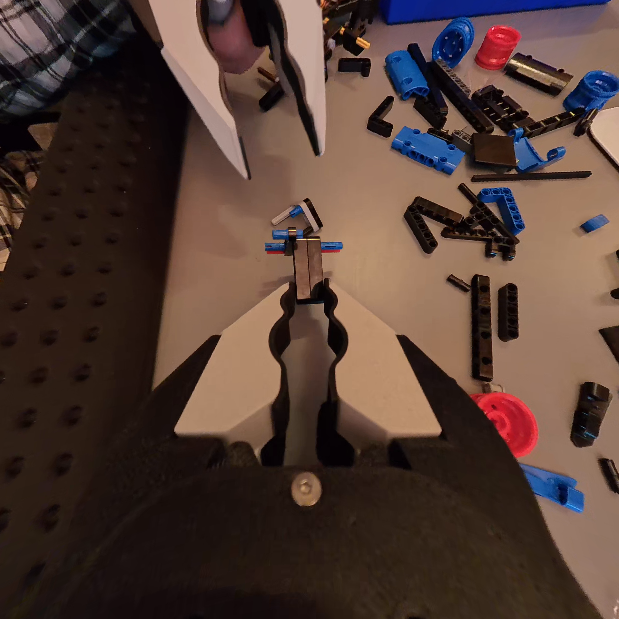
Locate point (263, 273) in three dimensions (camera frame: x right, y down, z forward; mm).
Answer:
(-32, -25, 185)

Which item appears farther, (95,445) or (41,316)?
(41,316)

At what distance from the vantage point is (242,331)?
3.76 inches

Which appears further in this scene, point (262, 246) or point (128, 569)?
point (262, 246)

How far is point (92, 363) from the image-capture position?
14.3 centimetres

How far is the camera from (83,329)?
149 millimetres

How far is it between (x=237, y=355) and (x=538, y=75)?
36.8cm

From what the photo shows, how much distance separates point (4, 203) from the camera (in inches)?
8.77

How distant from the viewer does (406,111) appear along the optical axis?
0.789ft

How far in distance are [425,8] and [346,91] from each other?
144 millimetres

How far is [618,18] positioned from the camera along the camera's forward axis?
29.0 cm

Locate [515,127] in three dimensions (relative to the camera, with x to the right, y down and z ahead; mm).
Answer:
(177, -157, 223)

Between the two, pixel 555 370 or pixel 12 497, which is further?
pixel 555 370

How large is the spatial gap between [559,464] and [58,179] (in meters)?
0.368

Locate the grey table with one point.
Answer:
[368,301]

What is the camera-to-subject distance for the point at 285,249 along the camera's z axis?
0.153 m

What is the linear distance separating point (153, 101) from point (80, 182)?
0.312 ft

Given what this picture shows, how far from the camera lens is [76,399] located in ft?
0.448
